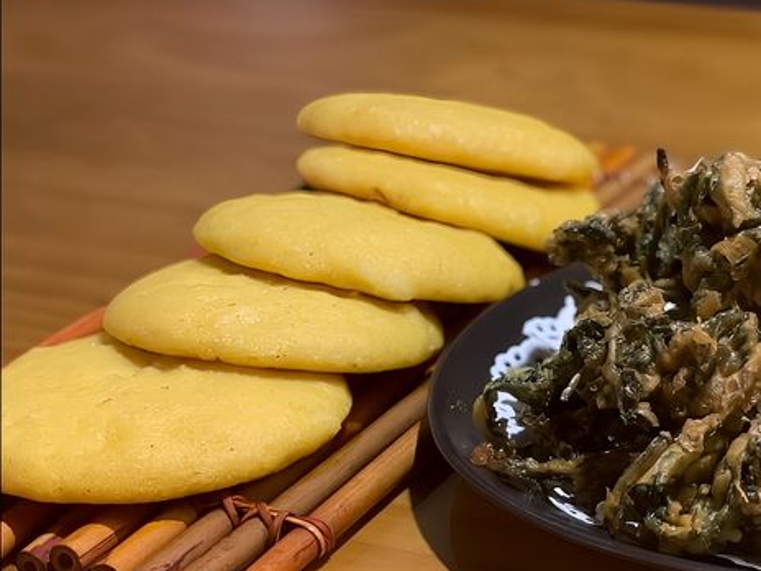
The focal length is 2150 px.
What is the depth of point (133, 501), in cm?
57.9
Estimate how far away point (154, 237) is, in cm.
79.0
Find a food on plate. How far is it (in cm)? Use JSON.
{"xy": [269, 322], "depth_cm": 60.6}
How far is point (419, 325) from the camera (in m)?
0.640
